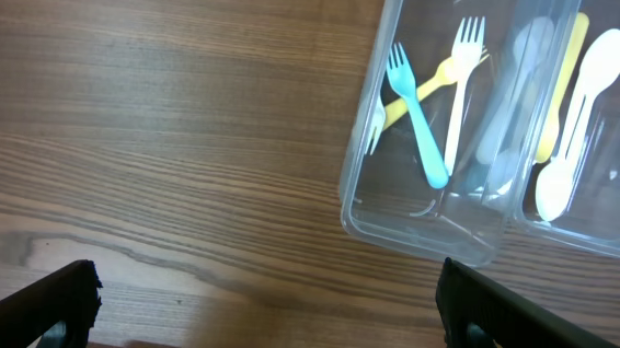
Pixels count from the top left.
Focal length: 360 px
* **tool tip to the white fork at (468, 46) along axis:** 32 centimetres
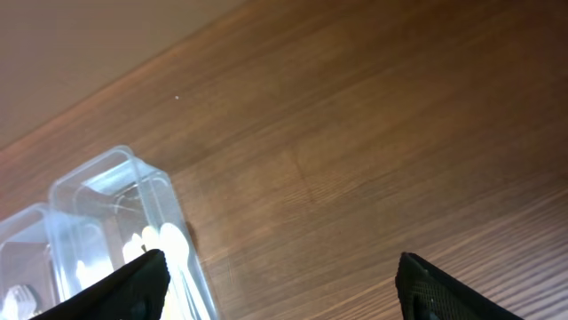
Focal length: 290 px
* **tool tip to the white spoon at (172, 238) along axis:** 27 centimetres
